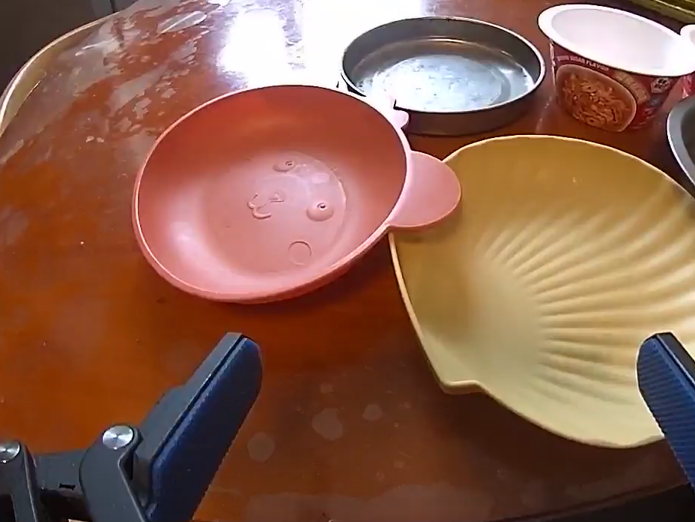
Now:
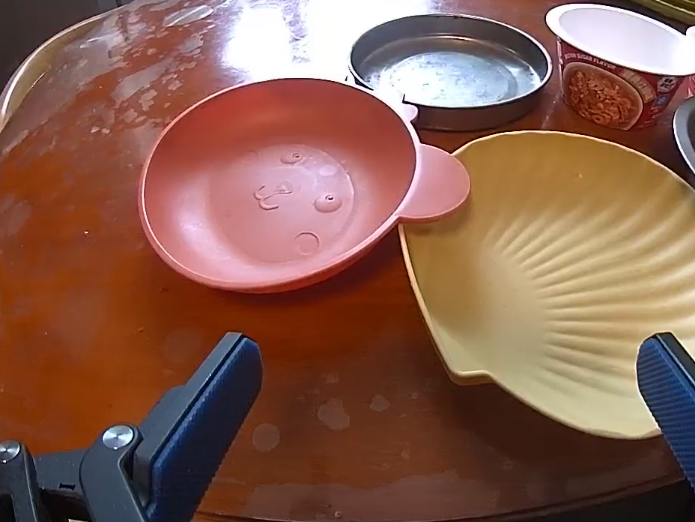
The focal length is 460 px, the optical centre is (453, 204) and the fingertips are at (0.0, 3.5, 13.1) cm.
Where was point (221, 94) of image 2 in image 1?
[215, 102]
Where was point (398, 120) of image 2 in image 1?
[389, 127]
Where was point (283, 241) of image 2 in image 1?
[277, 250]
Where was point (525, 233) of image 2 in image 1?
[518, 239]
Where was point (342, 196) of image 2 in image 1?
[335, 204]
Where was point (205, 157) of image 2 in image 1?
[199, 165]
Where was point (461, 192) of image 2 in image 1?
[452, 199]
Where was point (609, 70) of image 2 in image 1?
[602, 71]
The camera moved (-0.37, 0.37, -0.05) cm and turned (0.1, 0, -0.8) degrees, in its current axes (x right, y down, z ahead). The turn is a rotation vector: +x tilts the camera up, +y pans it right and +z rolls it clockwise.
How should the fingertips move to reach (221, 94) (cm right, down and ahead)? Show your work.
In image 1: (215, 102)
Lens distortion: too large to triangulate
Estimated depth ≈ 23.9 cm
Right of the camera ≈ -13.6 cm
Down from the camera ≈ -6.4 cm
Offset = (right, down, depth) - fingertips = (-13.6, -6.4, 23.9) - (0.0, 3.5, 13.1) = (-13.6, -9.9, 10.8) cm
Between the fingers? no
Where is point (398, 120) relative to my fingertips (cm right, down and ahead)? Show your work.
In image 1: (389, 127)
Lens distortion: small
Without the rotation = (389, 127) rotated by (-0.1, 0, 0.8) degrees = (390, 127)
Parallax in x = 390 - 398 = -8 px, too small to triangulate
Estimated depth ≈ 22.2 cm
Right of the camera = (x - centre x) · depth / focal length = (398 - 453) · 22.2 / 460 = -2.7 cm
Down from the camera = (y - centre y) · depth / focal length = (120 - 204) · 22.2 / 460 = -4.1 cm
Offset = (right, down, depth) - fingertips = (-2.7, -4.1, 22.2) - (0.0, 3.5, 13.1) = (-2.7, -7.6, 9.1) cm
Between the fingers? no
